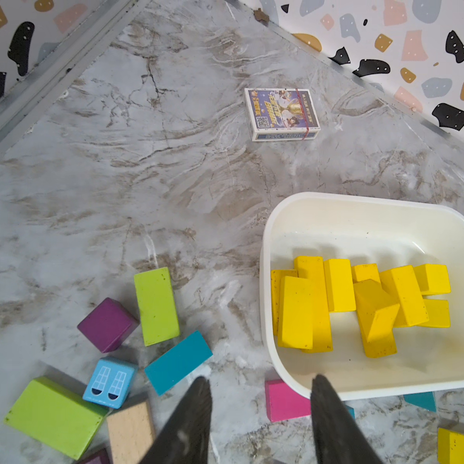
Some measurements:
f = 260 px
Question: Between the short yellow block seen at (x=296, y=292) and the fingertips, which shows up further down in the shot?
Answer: The fingertips.

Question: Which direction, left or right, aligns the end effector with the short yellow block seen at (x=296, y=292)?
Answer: Right.

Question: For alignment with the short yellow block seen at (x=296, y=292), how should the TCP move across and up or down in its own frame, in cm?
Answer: Right by 3.1 centimetres; down by 6.0 centimetres.

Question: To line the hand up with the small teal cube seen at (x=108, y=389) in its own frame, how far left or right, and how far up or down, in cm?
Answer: Left by 11.8 centimetres; down by 9.7 centimetres.

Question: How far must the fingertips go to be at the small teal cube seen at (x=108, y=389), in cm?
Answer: Approximately 16.7 centimetres.

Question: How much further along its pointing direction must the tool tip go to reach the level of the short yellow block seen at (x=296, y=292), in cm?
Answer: Approximately 13.2 centimetres.

